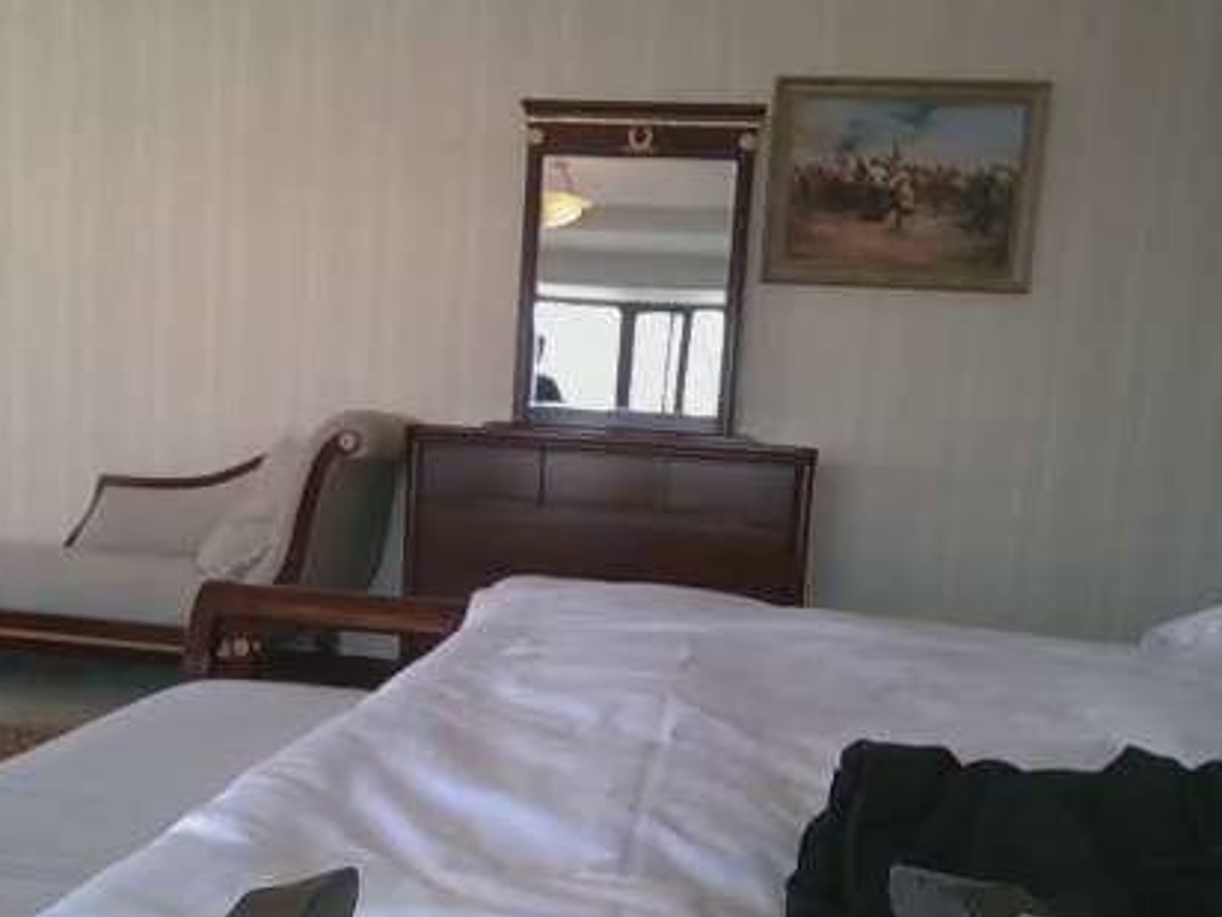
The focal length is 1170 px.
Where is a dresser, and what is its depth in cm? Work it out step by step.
Pixel: (707, 511)
Endpoints: (408, 509), (809, 516)
Size in pixels = sqrt((809 - 408)**2 + (516 - 509)**2) = 401 px
Physical size ~ 111.5 cm
Depth = focal length * physical size / size in pixels = 1170 * 111.5 / 401 = 325.3 cm
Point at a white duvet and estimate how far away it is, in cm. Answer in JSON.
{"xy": [567, 808], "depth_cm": 71.7}
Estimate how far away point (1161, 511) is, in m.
3.494
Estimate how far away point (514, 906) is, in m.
0.562
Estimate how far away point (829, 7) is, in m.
3.422
